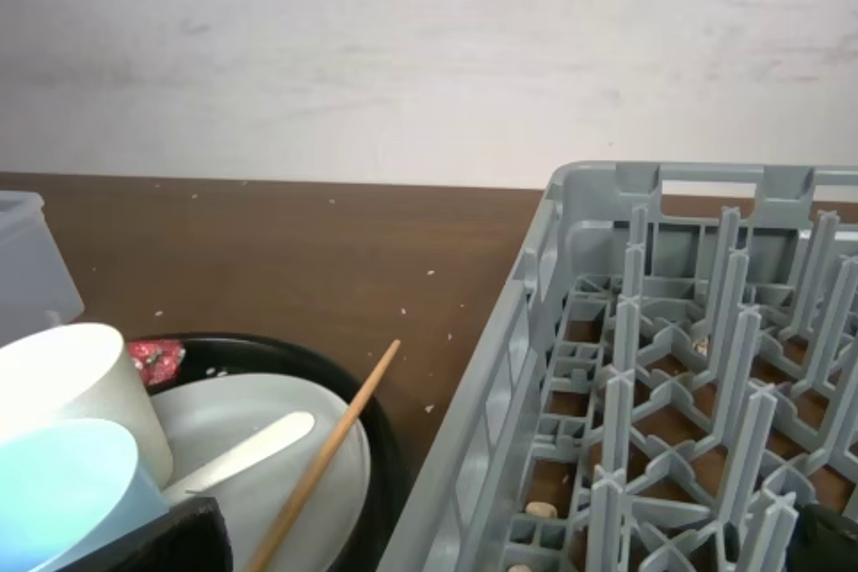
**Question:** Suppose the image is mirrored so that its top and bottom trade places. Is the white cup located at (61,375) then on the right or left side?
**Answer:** Left

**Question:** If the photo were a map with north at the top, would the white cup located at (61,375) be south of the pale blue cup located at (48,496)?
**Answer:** No

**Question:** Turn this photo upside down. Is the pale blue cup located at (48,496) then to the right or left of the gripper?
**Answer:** Right

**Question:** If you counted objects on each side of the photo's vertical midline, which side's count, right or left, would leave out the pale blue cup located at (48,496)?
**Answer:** Right

